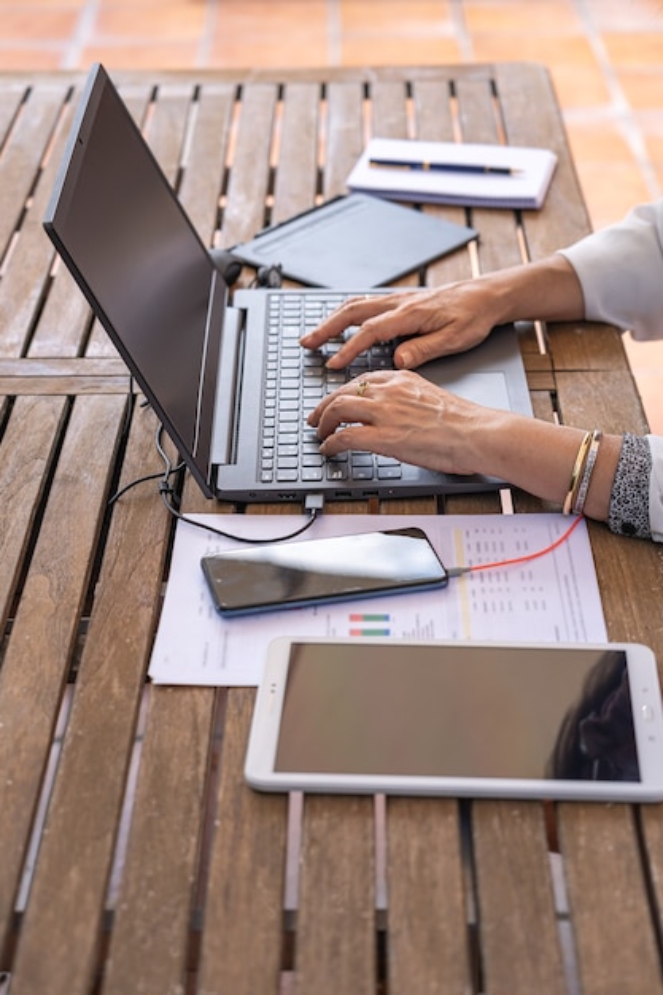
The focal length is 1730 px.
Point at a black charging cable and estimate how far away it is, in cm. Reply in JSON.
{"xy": [201, 525], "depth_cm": 119.5}
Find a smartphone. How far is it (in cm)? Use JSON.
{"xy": [321, 569], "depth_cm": 114.6}
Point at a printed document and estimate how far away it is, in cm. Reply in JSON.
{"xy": [404, 615], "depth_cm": 112.4}
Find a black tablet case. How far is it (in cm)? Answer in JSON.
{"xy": [353, 242], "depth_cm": 147.6}
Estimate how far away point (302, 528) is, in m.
1.189
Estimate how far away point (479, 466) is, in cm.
120.3
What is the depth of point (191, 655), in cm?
110.6
